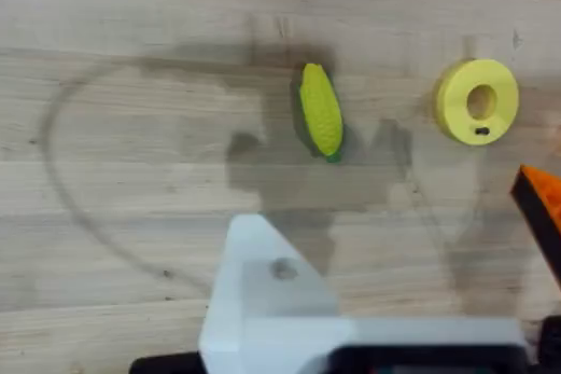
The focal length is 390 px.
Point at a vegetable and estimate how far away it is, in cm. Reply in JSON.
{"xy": [321, 109], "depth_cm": 36.2}
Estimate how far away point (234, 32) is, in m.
0.363
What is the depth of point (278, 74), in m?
0.377
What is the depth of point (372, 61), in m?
0.399
